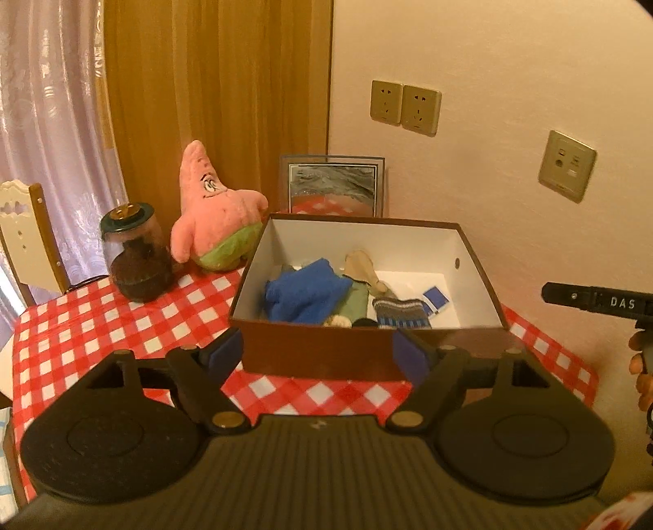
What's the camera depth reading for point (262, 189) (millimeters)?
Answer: 703
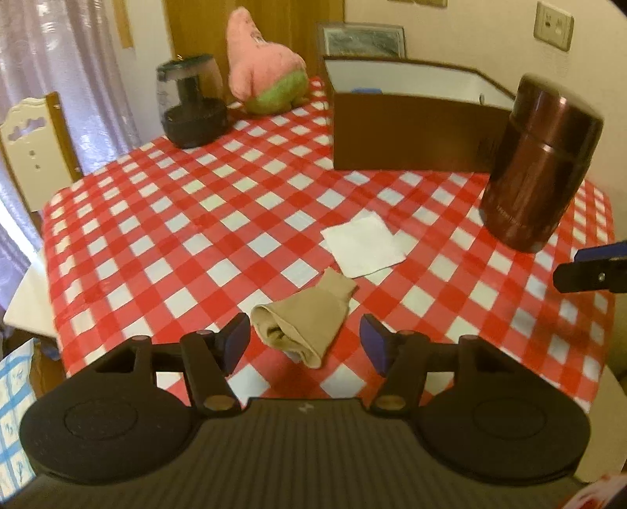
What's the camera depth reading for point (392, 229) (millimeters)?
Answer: 326
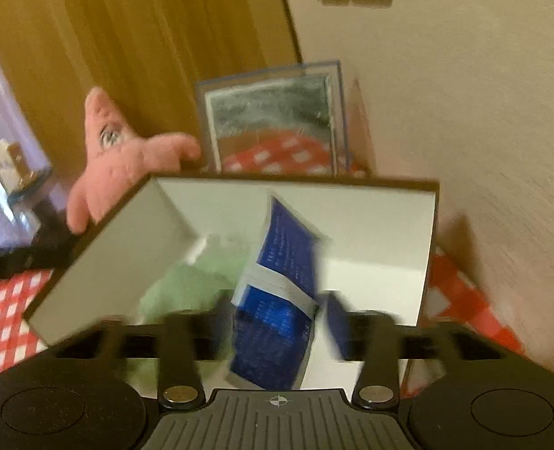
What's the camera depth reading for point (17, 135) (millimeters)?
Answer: 1126
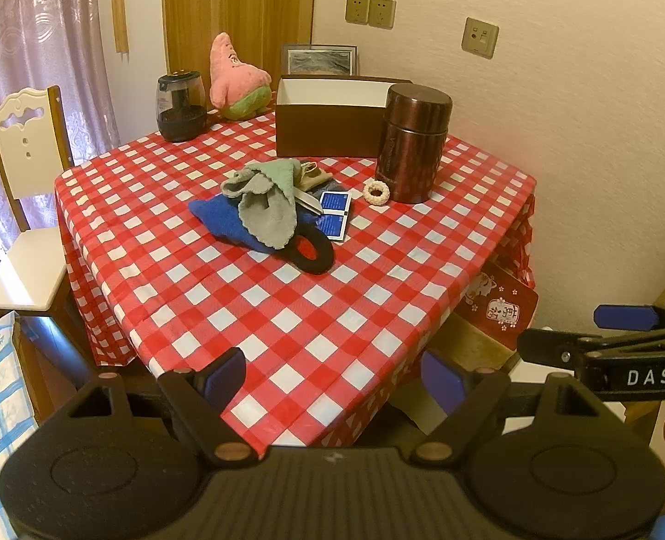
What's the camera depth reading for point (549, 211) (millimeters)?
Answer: 747
